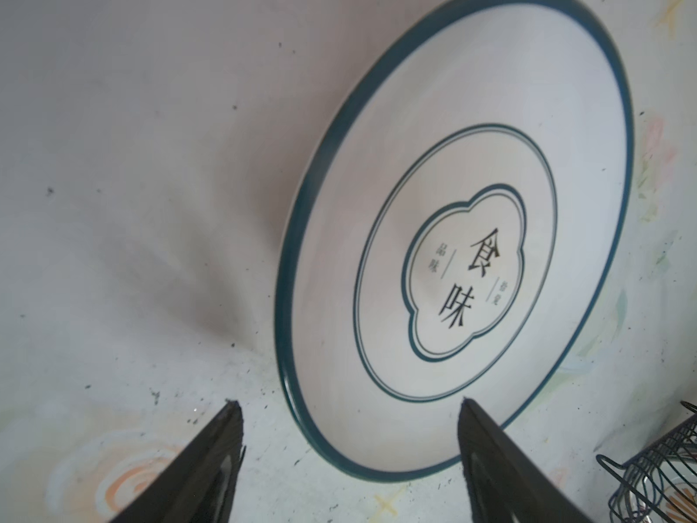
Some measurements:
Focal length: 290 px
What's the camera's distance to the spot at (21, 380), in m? 0.088 m
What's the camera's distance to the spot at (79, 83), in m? 0.073 m
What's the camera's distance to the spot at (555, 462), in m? 0.298 m
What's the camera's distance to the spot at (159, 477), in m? 0.066 m
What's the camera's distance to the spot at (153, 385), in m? 0.105 m
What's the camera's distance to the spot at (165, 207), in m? 0.089 m
